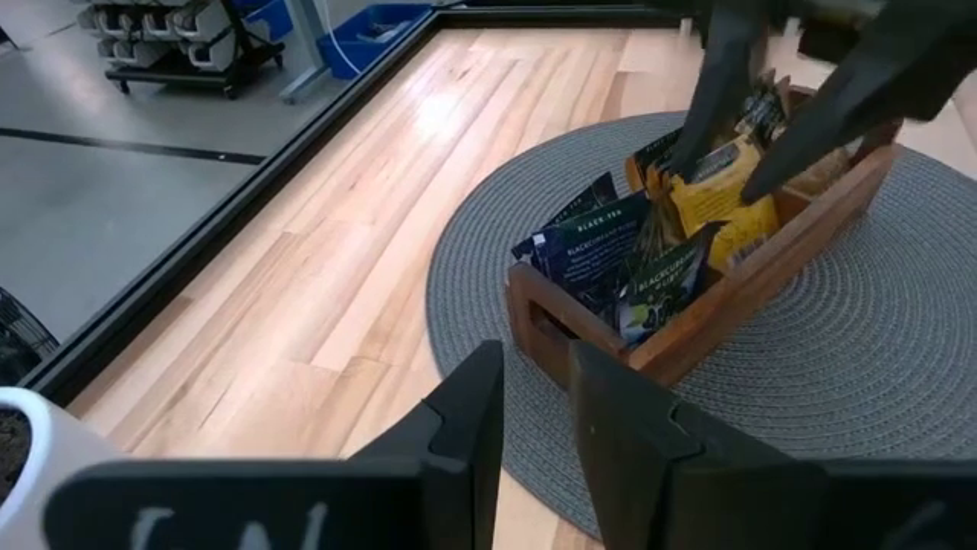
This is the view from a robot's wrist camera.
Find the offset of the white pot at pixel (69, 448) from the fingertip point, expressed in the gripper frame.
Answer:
The fingertips will meet the white pot at pixel (69, 448) after a gripper-frame move of 0.180 m to the left, 0.075 m down and 0.064 m forward.
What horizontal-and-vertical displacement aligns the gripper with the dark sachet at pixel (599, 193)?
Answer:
Before approaching the dark sachet at pixel (599, 193), the arm must first move 0.042 m to the right and 0.012 m up.
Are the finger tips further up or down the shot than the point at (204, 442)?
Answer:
The finger tips are further up in the shot.
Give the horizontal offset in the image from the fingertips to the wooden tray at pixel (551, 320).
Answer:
The off-center distance of the wooden tray at pixel (551, 320) from the gripper centerline is 0.017 m to the right.
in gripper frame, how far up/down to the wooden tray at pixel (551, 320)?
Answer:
In the tool frame, the vertical correction needed to align with the wooden tray at pixel (551, 320) is 0.041 m down.
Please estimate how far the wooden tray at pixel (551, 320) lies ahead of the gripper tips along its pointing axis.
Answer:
In the gripper's forward direction, the gap from the tips to the wooden tray at pixel (551, 320) measures 0.113 m.
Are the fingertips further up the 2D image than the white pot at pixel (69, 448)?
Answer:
Yes.
